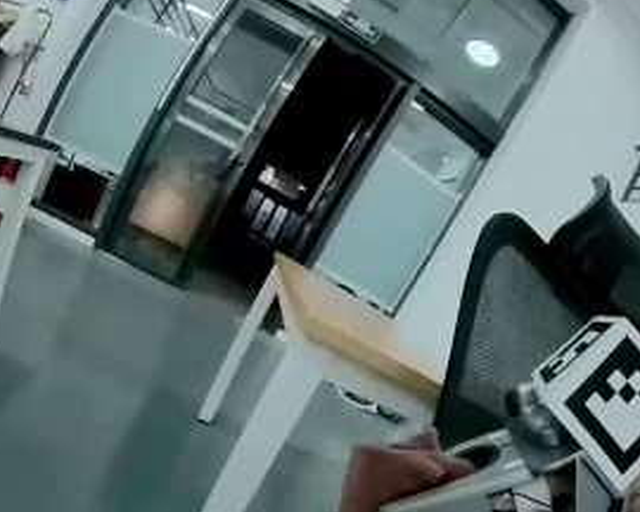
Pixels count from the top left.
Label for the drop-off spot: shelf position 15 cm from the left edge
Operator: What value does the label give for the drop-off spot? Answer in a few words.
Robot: 15 cm
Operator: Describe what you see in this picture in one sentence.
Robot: A tilted view of a room shows a wood-topped table with white legs, a black mesh chair, a hand near a device with a black-and-white patterned marker, and a glass doorway opening onto a dark area.
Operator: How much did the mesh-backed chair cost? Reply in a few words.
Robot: I can't tell from a photo.
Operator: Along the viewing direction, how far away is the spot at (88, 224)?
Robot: 2.81 metres
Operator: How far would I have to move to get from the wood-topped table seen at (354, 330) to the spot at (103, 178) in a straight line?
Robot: 3.06 metres
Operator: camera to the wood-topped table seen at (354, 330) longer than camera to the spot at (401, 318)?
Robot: no
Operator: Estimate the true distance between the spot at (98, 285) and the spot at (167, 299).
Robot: 0.52 metres
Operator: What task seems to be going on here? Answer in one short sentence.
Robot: Someone seems to be holding or moving a hand-held device indoors, but the exact task isn't clear.
